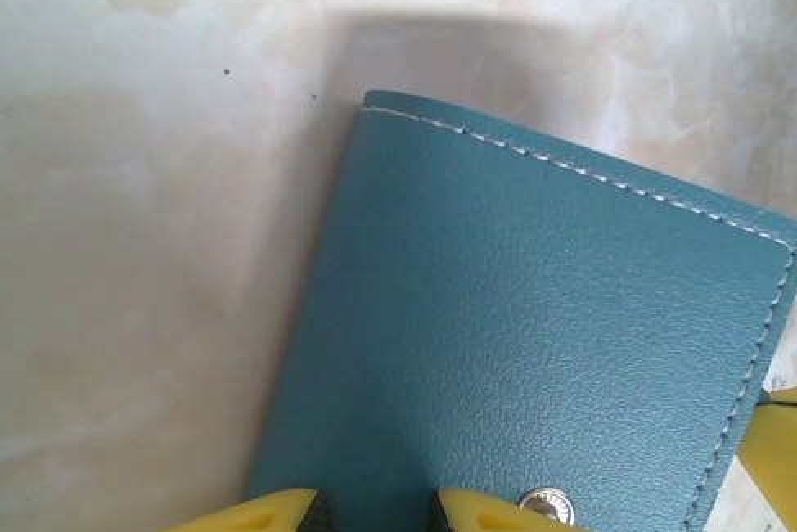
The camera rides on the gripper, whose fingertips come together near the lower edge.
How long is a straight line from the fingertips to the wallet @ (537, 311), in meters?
about 0.038 meters
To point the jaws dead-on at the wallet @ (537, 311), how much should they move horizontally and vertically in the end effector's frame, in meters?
right: 0.023 meters, then up: 0.028 meters
